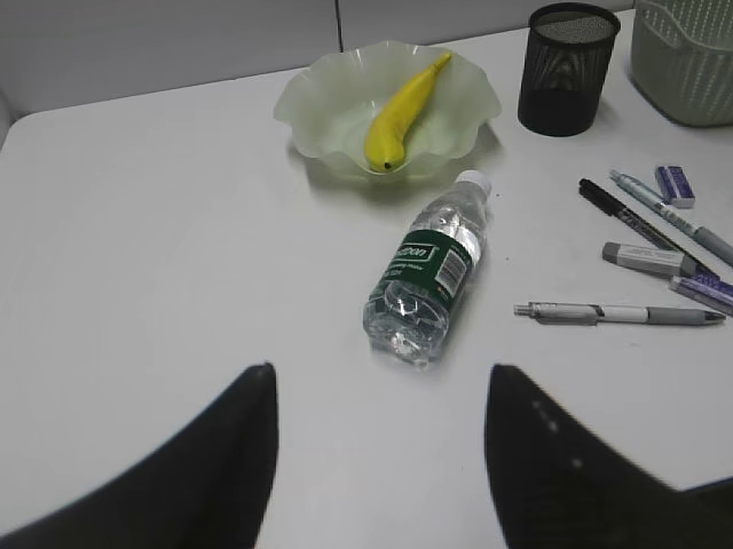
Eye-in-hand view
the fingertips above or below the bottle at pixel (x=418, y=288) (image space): Below.
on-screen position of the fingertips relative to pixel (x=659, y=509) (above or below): Above.
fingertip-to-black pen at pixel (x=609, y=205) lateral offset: Right 203 mm.
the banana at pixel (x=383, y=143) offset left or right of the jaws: Right 9 mm.
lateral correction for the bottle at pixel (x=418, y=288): Right.
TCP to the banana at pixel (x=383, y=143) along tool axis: 388 mm.
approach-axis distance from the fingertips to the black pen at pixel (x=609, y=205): 371 mm.
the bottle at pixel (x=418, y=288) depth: 378 mm.
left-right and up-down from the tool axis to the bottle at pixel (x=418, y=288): Right 30 mm and down 83 mm.
